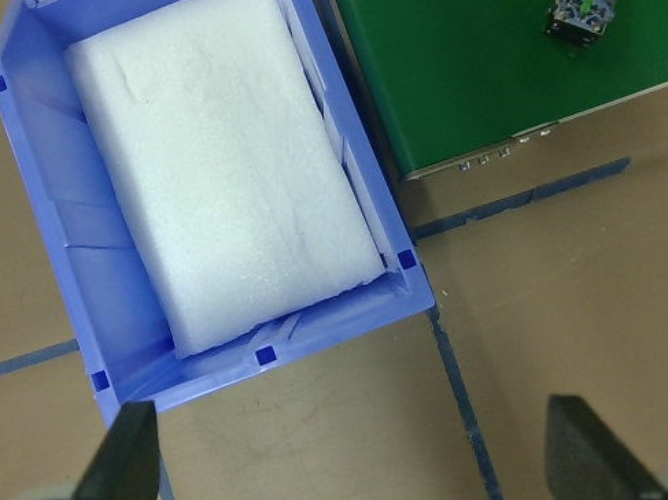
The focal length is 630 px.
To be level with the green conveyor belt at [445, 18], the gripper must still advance 29.4 centimetres.
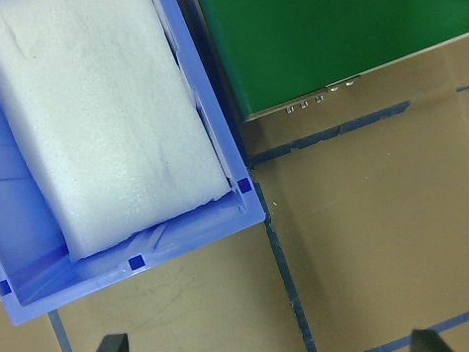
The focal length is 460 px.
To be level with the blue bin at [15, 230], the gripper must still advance 20.6 centimetres.
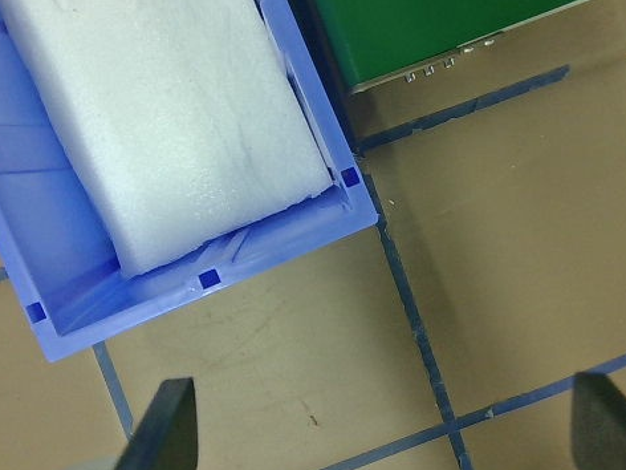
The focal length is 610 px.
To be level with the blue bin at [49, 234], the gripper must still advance 21.5 centimetres.
